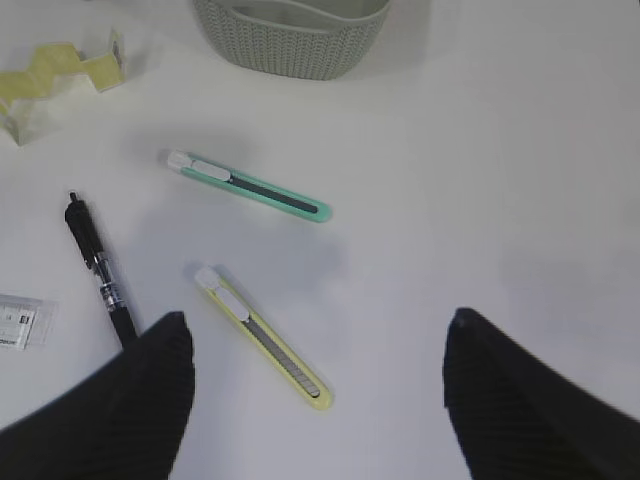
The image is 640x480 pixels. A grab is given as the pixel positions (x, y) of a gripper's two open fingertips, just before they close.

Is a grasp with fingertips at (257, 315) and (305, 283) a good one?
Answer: No

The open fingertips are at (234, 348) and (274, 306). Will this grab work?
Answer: Yes

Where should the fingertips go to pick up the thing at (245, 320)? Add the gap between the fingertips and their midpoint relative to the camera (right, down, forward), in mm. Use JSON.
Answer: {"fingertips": [[243, 356], [283, 317]], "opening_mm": 37, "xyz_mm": [-41, 81, 343]}

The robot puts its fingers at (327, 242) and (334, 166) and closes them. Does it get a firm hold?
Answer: No

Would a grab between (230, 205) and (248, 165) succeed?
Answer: Yes

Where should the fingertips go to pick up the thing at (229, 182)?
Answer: [[240, 211], [258, 167]]

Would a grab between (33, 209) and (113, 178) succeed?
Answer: No

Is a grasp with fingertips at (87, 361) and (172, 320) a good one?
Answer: No

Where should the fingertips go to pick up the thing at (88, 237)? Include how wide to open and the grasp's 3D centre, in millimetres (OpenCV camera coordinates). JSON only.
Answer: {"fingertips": [[50, 272], [135, 230]], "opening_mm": 62, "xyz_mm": [-161, 21, 350]}

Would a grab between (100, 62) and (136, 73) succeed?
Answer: Yes

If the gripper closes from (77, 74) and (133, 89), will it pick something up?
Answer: No

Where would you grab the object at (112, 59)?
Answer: [[92, 46], [138, 39]]

